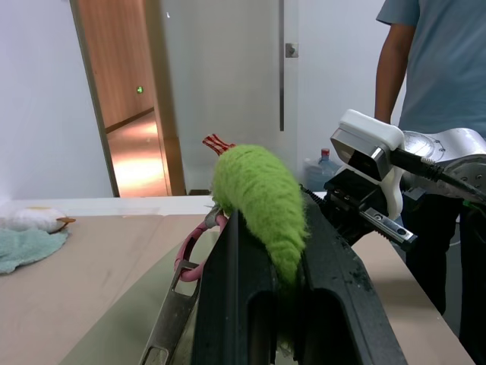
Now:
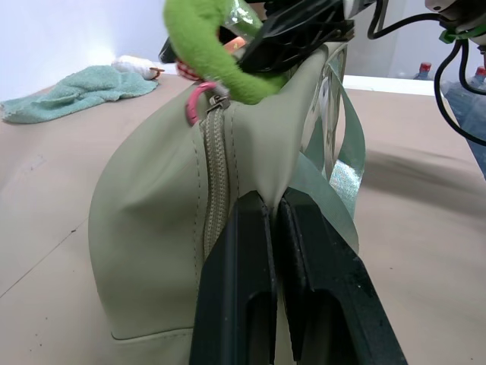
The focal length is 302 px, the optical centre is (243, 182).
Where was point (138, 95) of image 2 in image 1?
[42, 258]
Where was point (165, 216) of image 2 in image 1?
out of view
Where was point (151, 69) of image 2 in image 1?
[58, 220]
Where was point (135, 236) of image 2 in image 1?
out of view
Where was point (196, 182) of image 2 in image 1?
out of view
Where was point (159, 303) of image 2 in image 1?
out of view
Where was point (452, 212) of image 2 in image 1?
out of view
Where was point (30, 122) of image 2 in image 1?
out of view
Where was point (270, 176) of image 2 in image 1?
out of view
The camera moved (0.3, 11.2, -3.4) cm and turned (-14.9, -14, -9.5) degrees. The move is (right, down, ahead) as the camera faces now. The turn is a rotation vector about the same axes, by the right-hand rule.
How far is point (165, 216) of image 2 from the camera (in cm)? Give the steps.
Same point in image 1: out of view, so can't triangulate
Depth by eye ≈ 9.9 cm
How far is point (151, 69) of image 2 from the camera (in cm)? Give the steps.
Same point in image 1: (58, 220)
Lens distortion: small
With the camera's turn undone = (58, 220) rotated by (14.9, 14, 9.5) degrees = (149, 119)
Disparity in y = 119 − 69 = 50 px
Pixels from centre = 119 − 182 = -63 px
Depth = (focal length × move down − pixels from centre × move ahead) ÷ disparity = (302 × 11.2 − (-63) × (-3.4)) ÷ 50 = (3382.4 − 214.2) ÷ 50 = 3168.2 ÷ 50 = 63.4 cm
